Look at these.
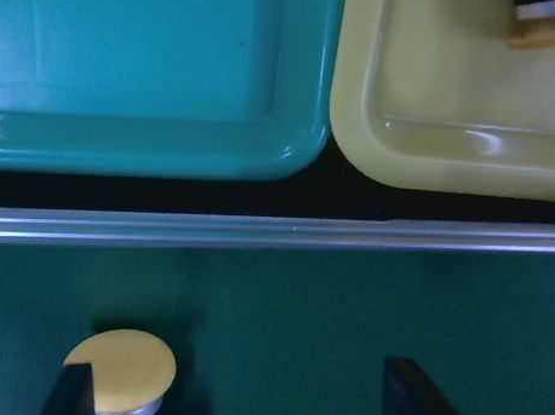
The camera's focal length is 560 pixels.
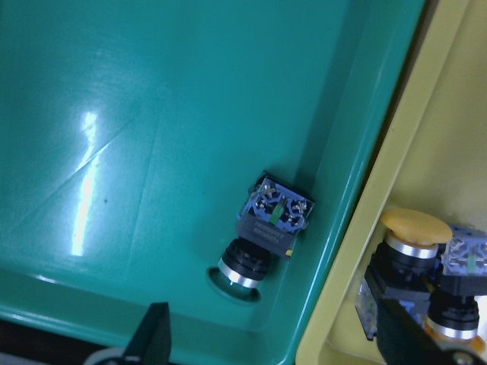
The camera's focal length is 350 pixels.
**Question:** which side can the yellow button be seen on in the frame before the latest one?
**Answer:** Left

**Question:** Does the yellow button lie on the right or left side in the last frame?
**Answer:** Right

